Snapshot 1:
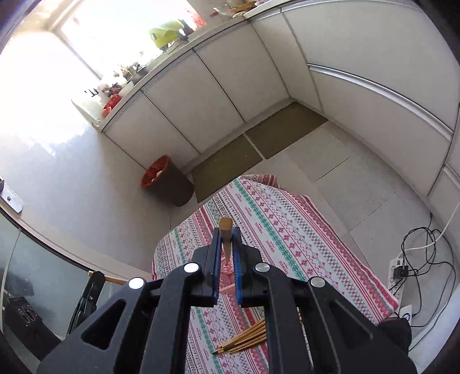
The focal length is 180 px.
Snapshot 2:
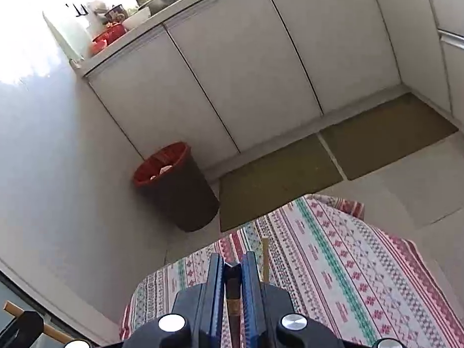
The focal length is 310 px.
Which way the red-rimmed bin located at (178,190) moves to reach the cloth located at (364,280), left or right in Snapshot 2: right.
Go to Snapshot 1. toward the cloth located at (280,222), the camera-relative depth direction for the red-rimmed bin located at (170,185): closer
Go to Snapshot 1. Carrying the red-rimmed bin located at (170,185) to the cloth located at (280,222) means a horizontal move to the right in the frame.
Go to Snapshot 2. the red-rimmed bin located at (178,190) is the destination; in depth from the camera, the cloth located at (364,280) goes farther
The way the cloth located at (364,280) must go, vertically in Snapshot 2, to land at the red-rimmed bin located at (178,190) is up.
